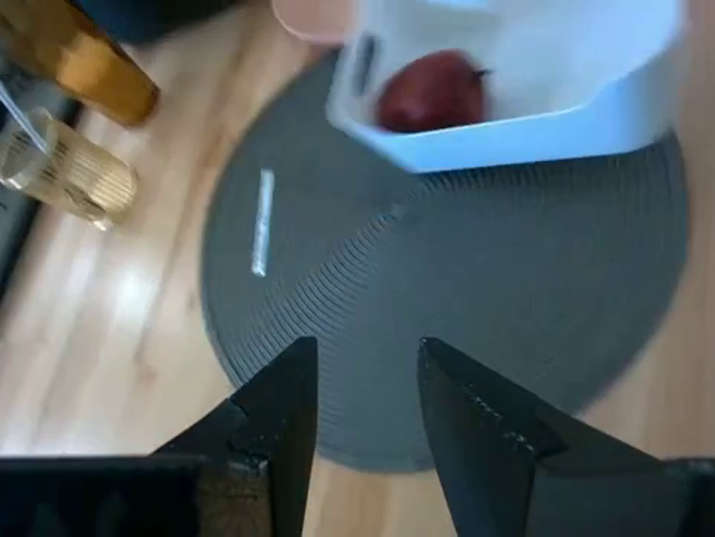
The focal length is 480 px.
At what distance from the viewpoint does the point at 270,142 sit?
0.452 m

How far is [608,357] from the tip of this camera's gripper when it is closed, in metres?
0.238

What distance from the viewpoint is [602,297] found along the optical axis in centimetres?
30.7

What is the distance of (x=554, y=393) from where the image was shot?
29.9cm

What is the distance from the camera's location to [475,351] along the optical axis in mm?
324

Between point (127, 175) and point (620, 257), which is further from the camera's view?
point (127, 175)

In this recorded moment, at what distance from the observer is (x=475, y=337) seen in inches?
12.84

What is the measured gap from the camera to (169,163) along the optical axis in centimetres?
49.9

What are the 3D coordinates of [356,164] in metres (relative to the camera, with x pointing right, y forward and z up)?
(-0.001, 0.407, 0.087)

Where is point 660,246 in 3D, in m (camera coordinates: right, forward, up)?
(0.183, 0.304, 0.013)

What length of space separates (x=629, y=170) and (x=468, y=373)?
0.296m

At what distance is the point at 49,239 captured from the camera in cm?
53.5

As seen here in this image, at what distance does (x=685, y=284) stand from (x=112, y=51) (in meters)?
0.528

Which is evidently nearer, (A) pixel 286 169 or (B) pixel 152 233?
(A) pixel 286 169

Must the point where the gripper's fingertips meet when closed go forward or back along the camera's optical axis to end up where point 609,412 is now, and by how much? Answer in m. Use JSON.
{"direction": "forward", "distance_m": 0.176}

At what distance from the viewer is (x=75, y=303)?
0.486m

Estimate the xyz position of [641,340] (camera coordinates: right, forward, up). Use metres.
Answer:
(0.165, 0.292, -0.042)

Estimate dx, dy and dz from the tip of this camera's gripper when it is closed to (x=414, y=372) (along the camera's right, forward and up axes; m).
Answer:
(0.036, 0.225, -0.051)

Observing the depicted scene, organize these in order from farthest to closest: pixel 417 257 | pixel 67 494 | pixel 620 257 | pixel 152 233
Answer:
pixel 152 233
pixel 417 257
pixel 620 257
pixel 67 494

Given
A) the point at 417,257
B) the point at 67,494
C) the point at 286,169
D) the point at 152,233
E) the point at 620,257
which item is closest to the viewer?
the point at 67,494

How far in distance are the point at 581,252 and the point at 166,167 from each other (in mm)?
401

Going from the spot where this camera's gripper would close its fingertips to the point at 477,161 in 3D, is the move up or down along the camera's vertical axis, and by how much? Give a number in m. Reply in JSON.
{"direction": "up", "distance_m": 0.093}

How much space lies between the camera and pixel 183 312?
42.8 cm

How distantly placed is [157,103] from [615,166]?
1.529ft

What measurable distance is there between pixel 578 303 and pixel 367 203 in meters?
0.171

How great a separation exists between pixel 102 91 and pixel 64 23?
2.85 inches

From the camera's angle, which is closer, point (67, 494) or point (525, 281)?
point (67, 494)
